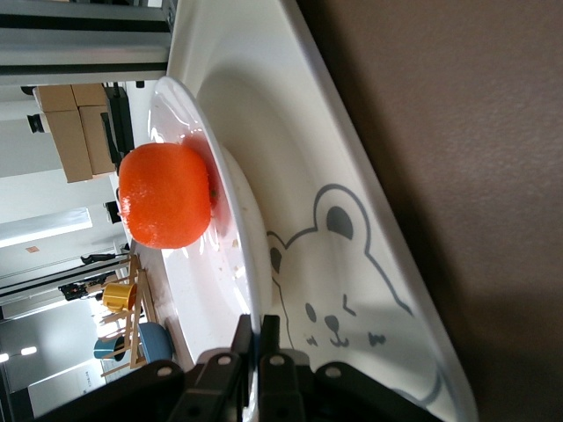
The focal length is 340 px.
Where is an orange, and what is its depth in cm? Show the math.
Location: (164, 202)
Edge pixels: (164, 143), (164, 248)
Size in the image = 248 − 143 = 105 px
Real size ≈ 6.7 cm
Depth = focal length × real size ÷ size in the image = 340 × 6.7 ÷ 105 = 21.7 cm
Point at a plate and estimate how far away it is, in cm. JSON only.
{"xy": [353, 302], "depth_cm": 14.7}
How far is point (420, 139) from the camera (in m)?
0.104
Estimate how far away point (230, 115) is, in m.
0.212
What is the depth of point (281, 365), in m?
0.115
